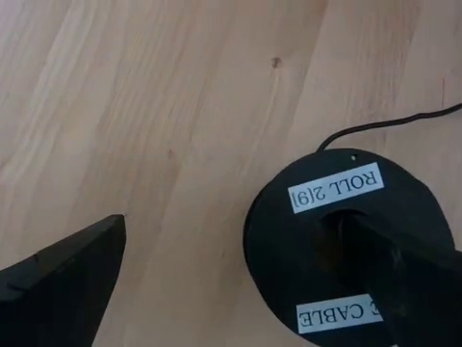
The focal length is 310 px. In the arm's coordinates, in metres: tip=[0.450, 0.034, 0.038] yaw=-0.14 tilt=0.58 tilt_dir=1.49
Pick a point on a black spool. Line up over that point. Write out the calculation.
Black spool: pixel (284, 249)
Where the gripper would land: (234, 234)
Gap right in the picture: about 0.016 m
Gap up in the picture: about -0.007 m
Picture right, in the arm's axes = (cos(yaw), sin(yaw)) = (cos(-0.14), sin(-0.14)) = (0.990, -0.140)
Picture up, in the arm's axes = (-sin(yaw), cos(yaw)) = (0.140, 0.990)
Move = gap right * picture right + gap up * picture up = 0.016 * (0.990, -0.140) + (-0.007) * (0.140, 0.990) = (0.015, -0.009) m
Goal = tip + move = (0.450, 0.034) + (0.015, -0.009) = (0.465, 0.025) m
Distance to move = sqrt(0.015^2 + (-0.009)^2) = 0.017 m
Lined up before the move (within 0.02 m)? 0.017 < 0.02, so yes
